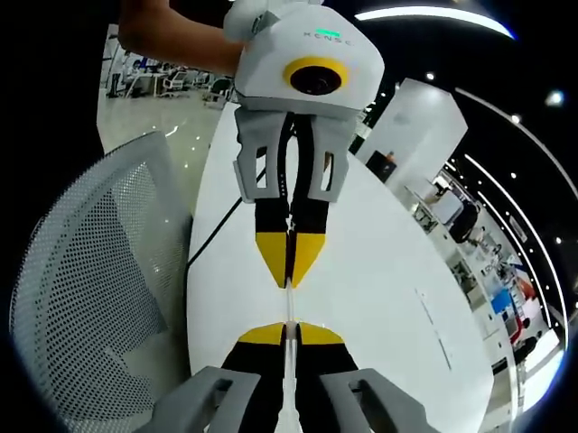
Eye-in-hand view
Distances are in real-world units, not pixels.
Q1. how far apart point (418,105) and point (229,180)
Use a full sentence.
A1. Measured in 3D, the distance from point (418,105) to point (229,180) is 3009 millimetres.

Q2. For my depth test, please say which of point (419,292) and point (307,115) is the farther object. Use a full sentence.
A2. Between point (419,292) and point (307,115), the greater distance from the camera belongs to point (419,292).

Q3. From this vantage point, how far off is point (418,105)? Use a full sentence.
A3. From the viewpoint of this photo, point (418,105) is 1860 millimetres away.

